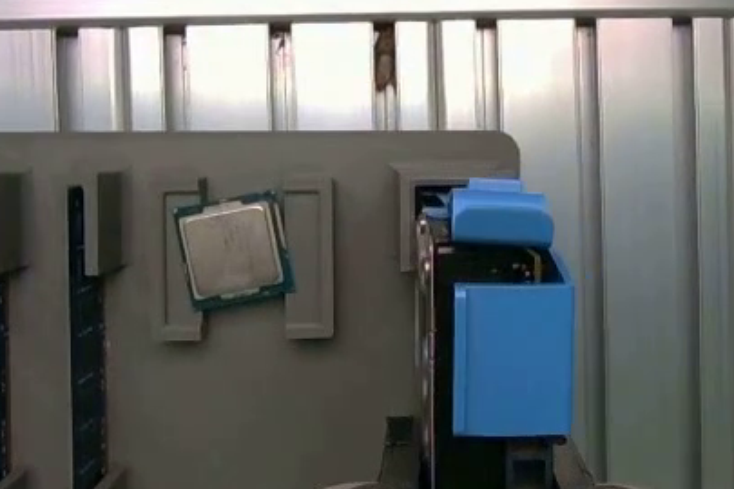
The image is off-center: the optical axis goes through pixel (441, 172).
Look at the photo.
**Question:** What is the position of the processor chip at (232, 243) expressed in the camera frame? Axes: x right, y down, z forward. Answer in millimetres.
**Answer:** [-74, 25, 255]

